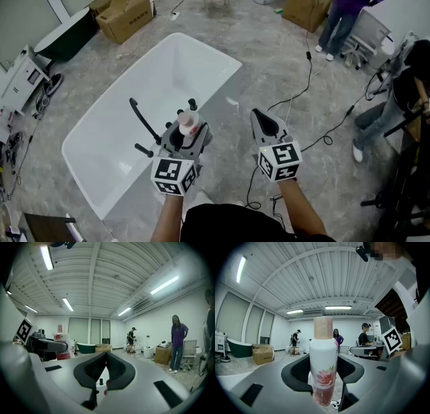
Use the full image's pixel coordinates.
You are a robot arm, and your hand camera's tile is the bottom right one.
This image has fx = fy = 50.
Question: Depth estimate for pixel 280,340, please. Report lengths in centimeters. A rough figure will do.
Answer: About 318cm

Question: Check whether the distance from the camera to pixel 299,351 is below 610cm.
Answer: Yes

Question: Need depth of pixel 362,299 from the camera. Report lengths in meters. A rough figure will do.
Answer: About 1.67m

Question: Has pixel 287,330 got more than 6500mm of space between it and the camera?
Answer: No

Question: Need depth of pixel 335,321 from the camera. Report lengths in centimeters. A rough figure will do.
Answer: About 341cm

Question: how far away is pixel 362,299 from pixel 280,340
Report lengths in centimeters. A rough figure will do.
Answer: About 554cm

